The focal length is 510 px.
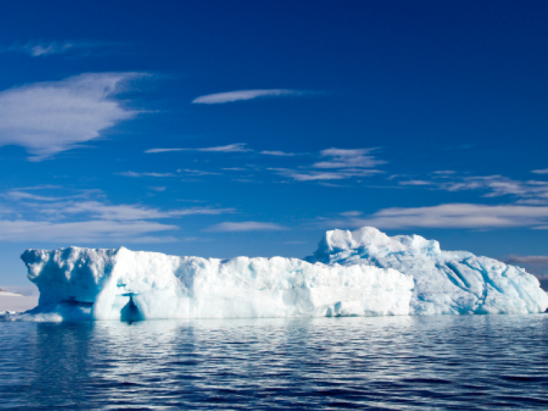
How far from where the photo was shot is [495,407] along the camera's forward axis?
25.2 ft

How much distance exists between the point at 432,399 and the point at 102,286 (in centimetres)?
2695

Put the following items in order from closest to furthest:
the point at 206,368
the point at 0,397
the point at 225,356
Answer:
the point at 0,397, the point at 206,368, the point at 225,356

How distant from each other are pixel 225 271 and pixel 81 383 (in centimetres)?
2467

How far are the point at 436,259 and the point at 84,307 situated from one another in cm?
3386

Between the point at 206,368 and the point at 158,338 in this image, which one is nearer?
the point at 206,368

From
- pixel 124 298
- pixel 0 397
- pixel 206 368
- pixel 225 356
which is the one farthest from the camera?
pixel 124 298

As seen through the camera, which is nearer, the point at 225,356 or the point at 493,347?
the point at 225,356

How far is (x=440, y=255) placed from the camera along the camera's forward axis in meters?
53.5

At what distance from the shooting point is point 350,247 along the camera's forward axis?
5573cm

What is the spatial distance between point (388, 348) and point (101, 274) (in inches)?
840

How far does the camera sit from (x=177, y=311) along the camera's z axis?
3381 centimetres

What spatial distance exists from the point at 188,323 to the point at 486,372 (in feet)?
71.3

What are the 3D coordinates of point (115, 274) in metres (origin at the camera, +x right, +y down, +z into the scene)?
(-9.77, 4.27, 31.32)

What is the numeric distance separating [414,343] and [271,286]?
1869 centimetres

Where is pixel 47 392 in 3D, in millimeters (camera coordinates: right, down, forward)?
(-4008, 3316, 8987)

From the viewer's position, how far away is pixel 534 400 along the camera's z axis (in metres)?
8.22

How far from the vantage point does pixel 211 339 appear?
19153mm

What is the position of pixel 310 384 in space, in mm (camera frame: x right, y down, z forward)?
(698, 3432, 9825)

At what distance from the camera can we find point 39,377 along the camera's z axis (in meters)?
10.7

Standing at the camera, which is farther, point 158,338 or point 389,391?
point 158,338

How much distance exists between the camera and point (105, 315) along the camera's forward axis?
1279 inches

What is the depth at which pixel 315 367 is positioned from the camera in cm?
1197
